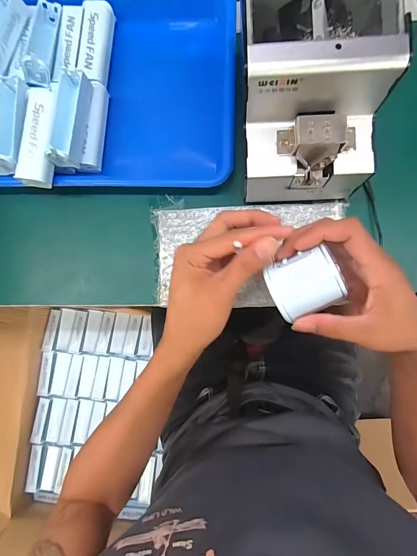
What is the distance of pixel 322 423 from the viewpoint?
1.362ft

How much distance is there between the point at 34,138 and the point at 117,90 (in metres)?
0.123

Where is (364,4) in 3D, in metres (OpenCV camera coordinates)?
(0.141, -0.245, 0.272)

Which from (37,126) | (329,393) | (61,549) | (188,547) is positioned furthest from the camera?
(329,393)

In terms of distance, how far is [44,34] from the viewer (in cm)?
39.4

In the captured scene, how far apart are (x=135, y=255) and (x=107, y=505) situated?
279 millimetres

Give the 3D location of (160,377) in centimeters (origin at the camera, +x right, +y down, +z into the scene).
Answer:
(-4.4, 9.1, 28.1)

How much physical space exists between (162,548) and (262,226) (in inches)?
10.84

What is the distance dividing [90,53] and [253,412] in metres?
0.517

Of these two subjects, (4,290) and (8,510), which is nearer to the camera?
(4,290)

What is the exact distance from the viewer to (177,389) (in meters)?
0.312

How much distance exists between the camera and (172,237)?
1.235ft

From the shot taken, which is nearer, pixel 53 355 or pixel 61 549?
pixel 61 549

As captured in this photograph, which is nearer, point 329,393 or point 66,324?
point 329,393

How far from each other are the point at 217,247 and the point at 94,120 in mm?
244

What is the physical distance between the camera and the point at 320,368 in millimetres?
515

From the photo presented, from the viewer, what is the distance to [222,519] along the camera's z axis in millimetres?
251

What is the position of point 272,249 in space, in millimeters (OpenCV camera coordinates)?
(53, -23, 249)

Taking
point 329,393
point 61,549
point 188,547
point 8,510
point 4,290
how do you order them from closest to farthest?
point 188,547, point 61,549, point 4,290, point 329,393, point 8,510

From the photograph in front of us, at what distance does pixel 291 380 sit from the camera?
516mm

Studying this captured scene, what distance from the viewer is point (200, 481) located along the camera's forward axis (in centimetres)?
30.4

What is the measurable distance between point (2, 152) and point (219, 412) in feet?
1.465

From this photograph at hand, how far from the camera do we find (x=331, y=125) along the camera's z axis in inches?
10.51
